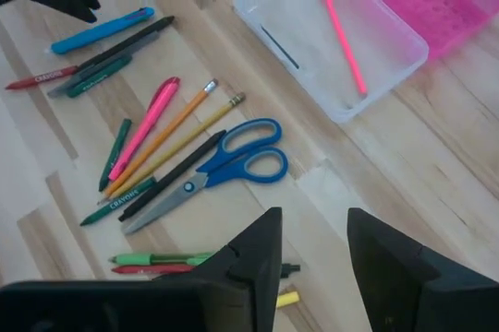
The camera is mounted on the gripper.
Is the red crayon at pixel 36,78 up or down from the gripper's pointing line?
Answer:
up
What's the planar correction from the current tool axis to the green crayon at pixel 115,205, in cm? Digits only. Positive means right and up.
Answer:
(-19.3, -9.2)
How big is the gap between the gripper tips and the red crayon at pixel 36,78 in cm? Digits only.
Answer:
43.2
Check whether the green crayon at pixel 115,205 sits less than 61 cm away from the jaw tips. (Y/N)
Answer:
Y.
